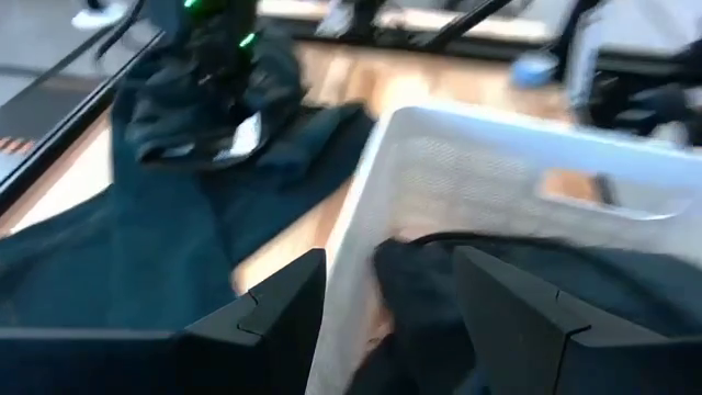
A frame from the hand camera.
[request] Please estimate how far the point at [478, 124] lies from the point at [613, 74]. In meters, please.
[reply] 0.593 meters
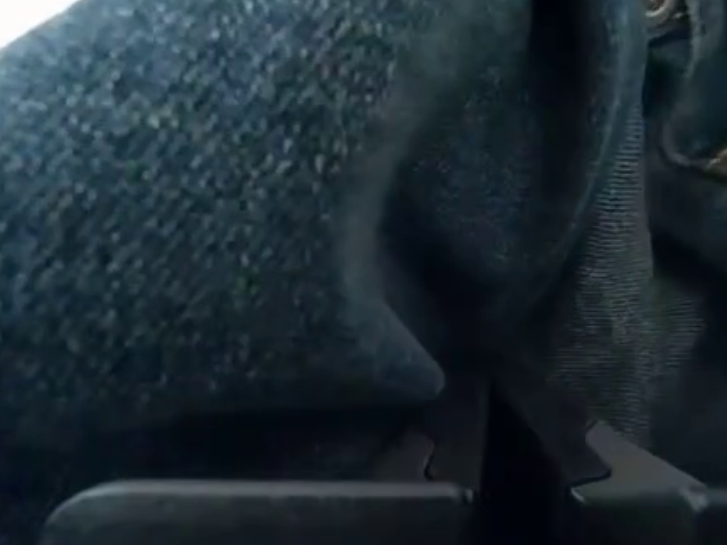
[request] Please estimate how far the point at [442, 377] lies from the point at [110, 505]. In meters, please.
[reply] 0.056 meters
